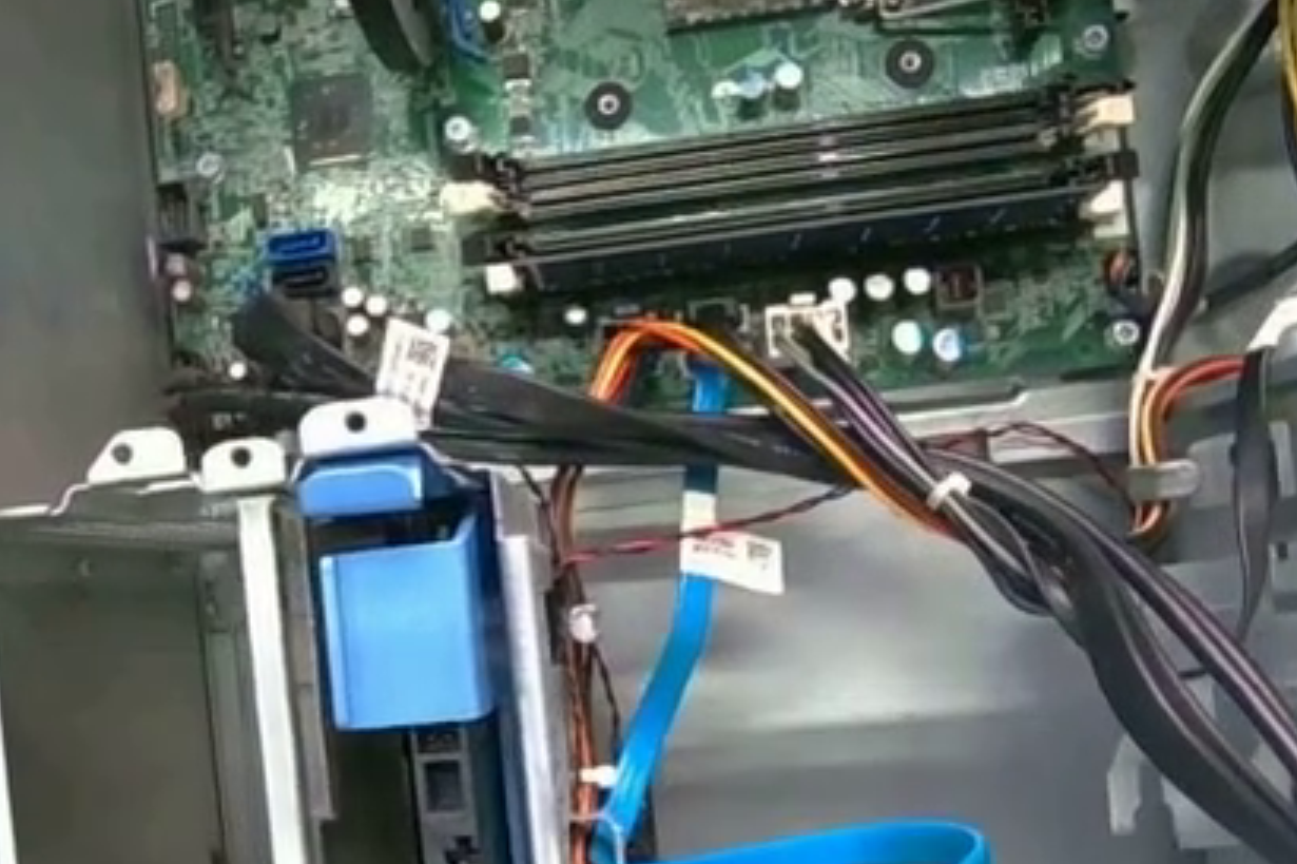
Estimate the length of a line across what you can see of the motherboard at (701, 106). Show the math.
Real span ~ 23.9 cm
Edge pixels: (156, 106), (1127, 106)
Span in the image = 1127 - 156 = 971 px
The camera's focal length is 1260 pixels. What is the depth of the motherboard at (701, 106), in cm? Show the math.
Distance from the camera = focal length * real span / span in the image = 1260 * 23.9 / 971 = 31.0 cm
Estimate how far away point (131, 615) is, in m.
0.29
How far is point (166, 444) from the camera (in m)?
0.19
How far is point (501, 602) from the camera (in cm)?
19.6
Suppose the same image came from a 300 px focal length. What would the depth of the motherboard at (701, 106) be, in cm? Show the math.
Distance from the camera = focal length * real span / span in the image = 300 * 23.9 / 971 = 7.4 cm
